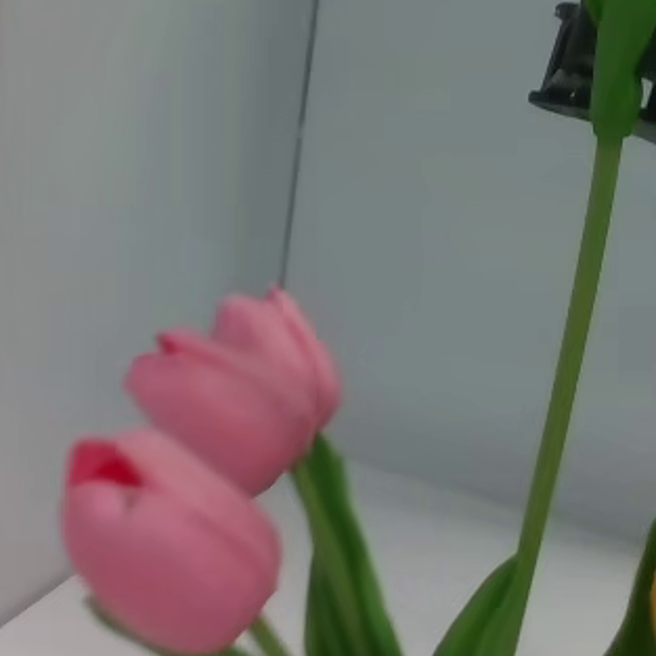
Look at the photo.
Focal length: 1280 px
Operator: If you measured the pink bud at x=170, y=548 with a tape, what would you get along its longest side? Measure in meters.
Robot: It's about 0.044 meters long.
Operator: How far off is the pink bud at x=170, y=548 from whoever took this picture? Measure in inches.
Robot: About 9.1 inches.
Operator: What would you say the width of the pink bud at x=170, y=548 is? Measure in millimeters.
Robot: roughly 31 millimeters
